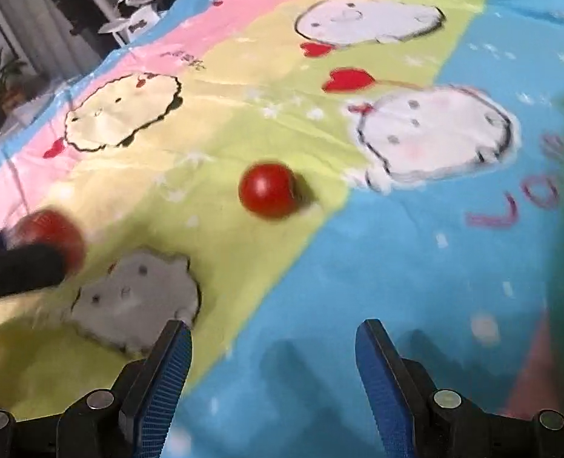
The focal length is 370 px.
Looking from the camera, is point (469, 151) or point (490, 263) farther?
point (469, 151)

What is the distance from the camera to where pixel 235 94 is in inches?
11.98

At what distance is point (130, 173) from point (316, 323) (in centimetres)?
19.1

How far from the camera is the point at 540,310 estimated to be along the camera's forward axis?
13.6cm

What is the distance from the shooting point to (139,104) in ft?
1.11

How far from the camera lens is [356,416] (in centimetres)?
13.1

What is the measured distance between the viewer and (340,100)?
10.40 inches

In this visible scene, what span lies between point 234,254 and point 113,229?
0.10 m

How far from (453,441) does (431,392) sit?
19 millimetres

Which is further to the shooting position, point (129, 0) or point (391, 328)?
point (129, 0)

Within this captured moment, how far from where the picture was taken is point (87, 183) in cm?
28.2

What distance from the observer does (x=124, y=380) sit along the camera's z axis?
0.281 ft

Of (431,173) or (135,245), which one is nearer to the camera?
(431,173)

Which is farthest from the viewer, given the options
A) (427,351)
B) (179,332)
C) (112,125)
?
(112,125)

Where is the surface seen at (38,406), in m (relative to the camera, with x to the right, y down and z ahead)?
(-0.133, 0.097, 0.156)

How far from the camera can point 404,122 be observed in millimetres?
233

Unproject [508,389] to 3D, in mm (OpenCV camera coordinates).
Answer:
(92, 64, 121)

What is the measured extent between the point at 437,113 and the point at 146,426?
0.800 ft

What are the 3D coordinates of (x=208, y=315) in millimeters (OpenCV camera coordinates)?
(-36, 43, 178)

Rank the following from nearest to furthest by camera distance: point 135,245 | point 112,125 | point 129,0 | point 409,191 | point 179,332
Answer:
point 179,332
point 409,191
point 135,245
point 112,125
point 129,0

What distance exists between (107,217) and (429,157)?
0.22 metres

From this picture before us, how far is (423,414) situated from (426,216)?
12.9 centimetres

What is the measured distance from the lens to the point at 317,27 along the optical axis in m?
0.36
